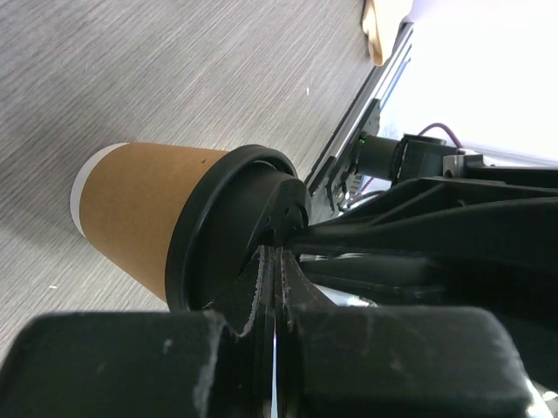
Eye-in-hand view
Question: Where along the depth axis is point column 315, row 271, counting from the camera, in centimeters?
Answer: 16.3 centimeters or so.

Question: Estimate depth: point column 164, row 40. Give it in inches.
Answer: Point column 164, row 40 sits about 7.5 inches away.

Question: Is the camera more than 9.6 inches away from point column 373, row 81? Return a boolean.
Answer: true

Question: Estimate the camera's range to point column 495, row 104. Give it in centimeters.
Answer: Looks like 69.4 centimeters.

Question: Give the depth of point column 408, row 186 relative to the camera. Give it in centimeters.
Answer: Depth: 17.7 centimeters.

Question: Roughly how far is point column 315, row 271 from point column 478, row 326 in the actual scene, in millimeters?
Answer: They're about 131 millimeters apart.

